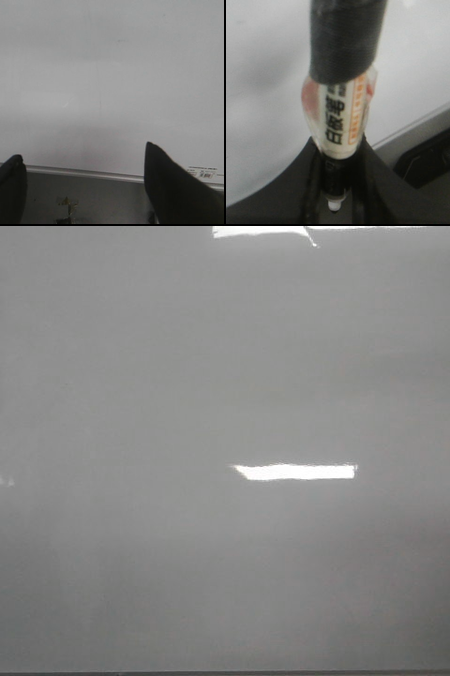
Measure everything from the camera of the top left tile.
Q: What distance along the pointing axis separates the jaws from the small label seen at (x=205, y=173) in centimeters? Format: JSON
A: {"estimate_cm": 22.9}
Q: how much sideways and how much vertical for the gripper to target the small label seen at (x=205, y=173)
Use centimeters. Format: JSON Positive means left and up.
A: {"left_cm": -20.2, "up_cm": -17.1}
